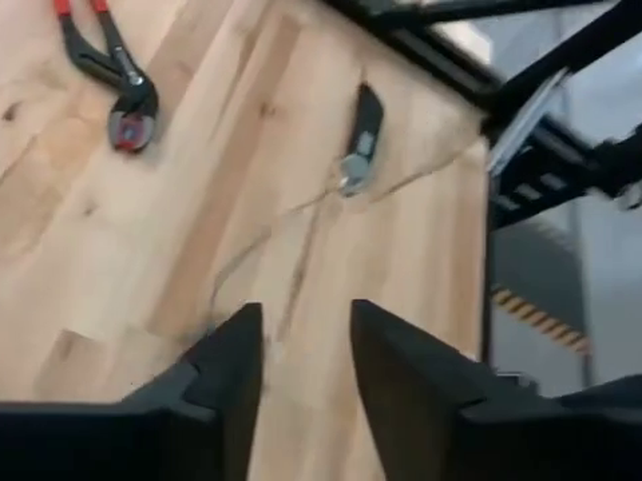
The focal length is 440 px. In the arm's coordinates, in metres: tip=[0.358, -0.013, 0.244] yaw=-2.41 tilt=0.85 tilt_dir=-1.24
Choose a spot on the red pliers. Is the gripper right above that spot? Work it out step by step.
Red pliers: pixel (114, 67)
Going straight down, the gripper lands at: (139, 397)
Offset right in the image ≈ -0.059 m
Offset up in the image ≈ 0.284 m
Image right, in the arm's axes = (cos(yaw), sin(yaw)) = (cos(-2.41), sin(-2.41)) = (-0.744, -0.668)
Image up, in the arm's axes = (-sin(yaw), cos(yaw)) = (0.668, -0.744)
Move = offset right × image right + offset up × image up = -0.059 × (-0.744, -0.668) + 0.284 × (0.668, -0.744) = (0.234, -0.172) m
Goal = tip + move = (0.358, -0.013) + (0.234, -0.172) = (0.592, -0.185) m
Length of the move = √(0.234² + (-0.172)²) = 0.290 m
Lined up (within 0.02 m)? 0.290 ≥ 0.02, so no
